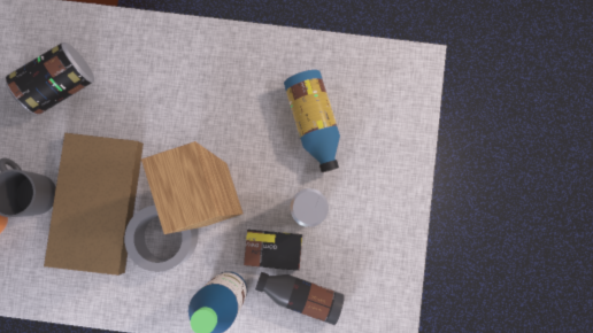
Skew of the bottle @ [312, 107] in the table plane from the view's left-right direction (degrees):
73°
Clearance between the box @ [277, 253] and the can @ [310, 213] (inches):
0.7 in
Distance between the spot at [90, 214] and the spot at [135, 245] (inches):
3.7 in
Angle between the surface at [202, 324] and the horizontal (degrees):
0°
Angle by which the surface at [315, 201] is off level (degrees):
1°
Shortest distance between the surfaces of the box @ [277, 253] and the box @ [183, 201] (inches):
1.1 in
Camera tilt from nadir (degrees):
6°
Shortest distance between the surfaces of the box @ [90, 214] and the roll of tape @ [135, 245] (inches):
0.4 in
